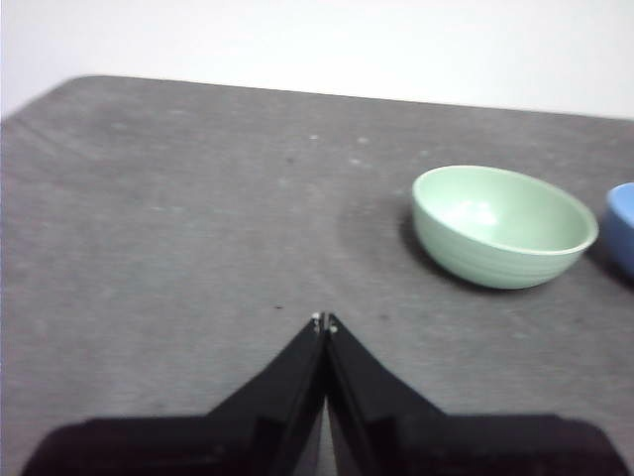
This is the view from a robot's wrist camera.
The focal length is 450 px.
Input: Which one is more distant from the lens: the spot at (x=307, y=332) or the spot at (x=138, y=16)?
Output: Probably the spot at (x=138, y=16).
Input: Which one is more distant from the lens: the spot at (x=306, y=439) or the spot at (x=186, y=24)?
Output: Probably the spot at (x=186, y=24).
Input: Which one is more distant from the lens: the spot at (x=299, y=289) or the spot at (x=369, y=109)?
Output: Probably the spot at (x=369, y=109).
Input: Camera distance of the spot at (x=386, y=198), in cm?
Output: The depth is 45.9cm.
